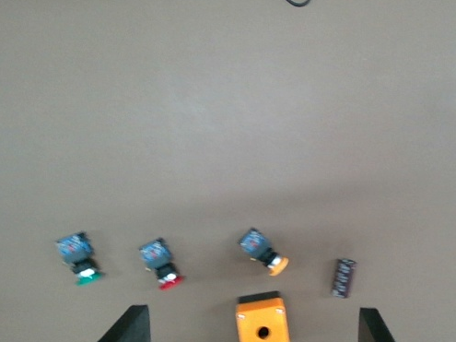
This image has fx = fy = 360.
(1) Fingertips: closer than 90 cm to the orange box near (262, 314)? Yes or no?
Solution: yes
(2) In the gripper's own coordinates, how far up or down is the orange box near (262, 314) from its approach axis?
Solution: 18.3 cm down
